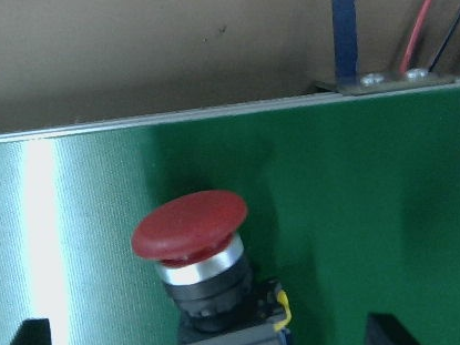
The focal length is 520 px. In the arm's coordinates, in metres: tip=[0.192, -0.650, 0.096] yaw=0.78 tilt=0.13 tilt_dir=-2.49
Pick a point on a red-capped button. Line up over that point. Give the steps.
Red-capped button: pixel (193, 224)
Where the gripper would land: (206, 318)
Error right in the image ≈ -0.003 m
Error up in the image ≈ 0.031 m
Image right, in the arm's axes = (cos(yaw), sin(yaw)) = (cos(0.78), sin(0.78)) = (0.711, 0.703)
Image up, in the arm's axes = (-sin(yaw), cos(yaw)) = (-0.703, 0.711)
Move = error right * image right + error up * image up = -0.003 * (0.711, 0.703) + 0.031 * (-0.703, 0.711) = (-0.024, 0.020) m
New position = tip + move = (0.192, -0.650) + (-0.024, 0.020) = (0.168, -0.630) m
Distance to move = sqrt((-0.024)^2 + 0.020^2) = 0.031 m
Lined up to begin with (within 0.02 m)? 0.031 >= 0.02, so no
